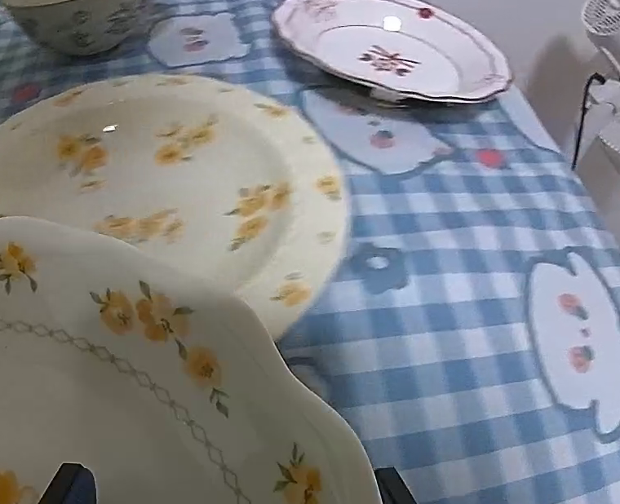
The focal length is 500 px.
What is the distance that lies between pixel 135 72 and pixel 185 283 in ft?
0.928

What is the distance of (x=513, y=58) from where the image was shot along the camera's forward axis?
69.8cm

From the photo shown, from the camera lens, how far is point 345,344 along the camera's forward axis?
0.708 feet

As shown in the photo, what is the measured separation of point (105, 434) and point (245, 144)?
17.7cm

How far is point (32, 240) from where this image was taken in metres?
0.122

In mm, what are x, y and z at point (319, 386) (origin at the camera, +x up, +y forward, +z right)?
(-55, 202, 4)

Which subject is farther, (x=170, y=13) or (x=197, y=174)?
(x=170, y=13)

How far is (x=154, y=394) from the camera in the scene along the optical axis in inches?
4.74

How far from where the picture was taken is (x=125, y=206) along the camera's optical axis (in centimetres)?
24.5

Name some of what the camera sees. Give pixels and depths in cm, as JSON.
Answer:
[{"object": "small pink-trimmed plate", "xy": [394, 47], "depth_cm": 38.6}, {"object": "larger flowered plate", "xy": [149, 170], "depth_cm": 26.2}]

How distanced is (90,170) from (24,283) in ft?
0.492

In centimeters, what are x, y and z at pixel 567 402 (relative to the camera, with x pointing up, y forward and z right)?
(-6.5, 21.2, 12.7)

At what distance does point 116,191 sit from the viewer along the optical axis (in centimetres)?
25.2

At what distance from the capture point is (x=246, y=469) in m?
0.107

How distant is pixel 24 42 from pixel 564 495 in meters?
0.514

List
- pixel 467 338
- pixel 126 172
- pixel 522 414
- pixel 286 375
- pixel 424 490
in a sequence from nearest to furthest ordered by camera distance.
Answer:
pixel 286 375, pixel 424 490, pixel 522 414, pixel 467 338, pixel 126 172

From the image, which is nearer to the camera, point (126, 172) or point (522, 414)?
point (522, 414)

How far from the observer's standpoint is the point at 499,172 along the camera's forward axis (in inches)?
12.14
